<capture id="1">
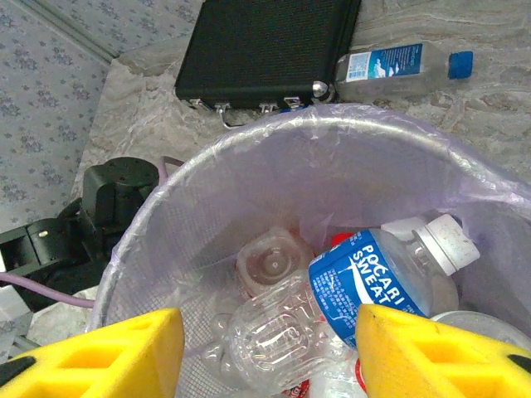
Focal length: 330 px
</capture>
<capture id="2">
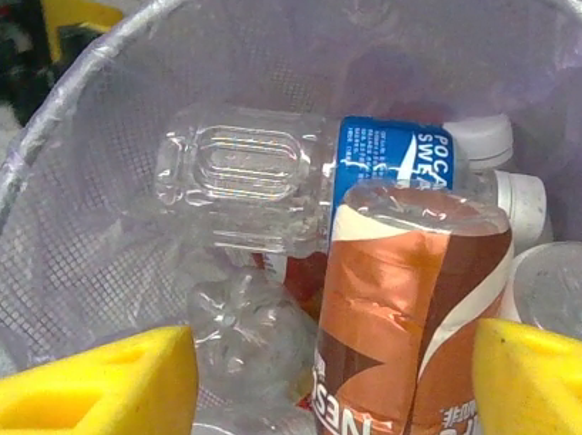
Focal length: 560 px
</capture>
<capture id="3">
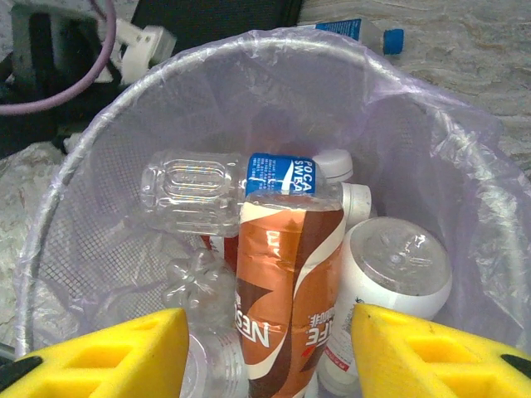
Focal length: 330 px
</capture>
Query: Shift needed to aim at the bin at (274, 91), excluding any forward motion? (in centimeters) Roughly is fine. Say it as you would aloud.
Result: right by zero centimetres, up by five centimetres
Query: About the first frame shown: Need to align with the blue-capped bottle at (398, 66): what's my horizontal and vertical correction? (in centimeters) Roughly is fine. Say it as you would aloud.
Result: right by sixteen centimetres, up by five centimetres
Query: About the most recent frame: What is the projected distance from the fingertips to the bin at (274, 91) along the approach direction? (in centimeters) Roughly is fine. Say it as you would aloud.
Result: fourteen centimetres
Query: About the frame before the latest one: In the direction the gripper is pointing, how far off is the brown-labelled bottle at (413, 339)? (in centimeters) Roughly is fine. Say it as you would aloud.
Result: five centimetres
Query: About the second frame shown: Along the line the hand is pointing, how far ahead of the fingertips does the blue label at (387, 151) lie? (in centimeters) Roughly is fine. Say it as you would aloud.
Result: thirteen centimetres
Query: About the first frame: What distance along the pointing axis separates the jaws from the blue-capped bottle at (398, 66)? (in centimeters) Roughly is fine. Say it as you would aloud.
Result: thirty-six centimetres
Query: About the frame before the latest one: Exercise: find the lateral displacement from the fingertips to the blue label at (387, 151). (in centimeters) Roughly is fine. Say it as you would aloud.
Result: right by two centimetres
